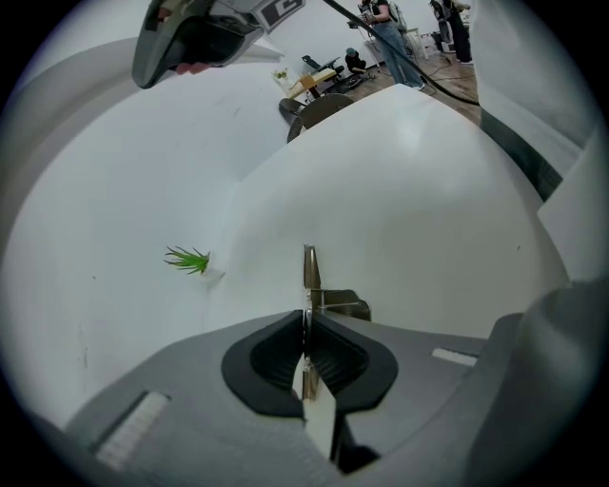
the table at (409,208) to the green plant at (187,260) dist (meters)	0.40
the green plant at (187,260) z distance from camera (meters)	0.26
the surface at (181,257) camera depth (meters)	0.26
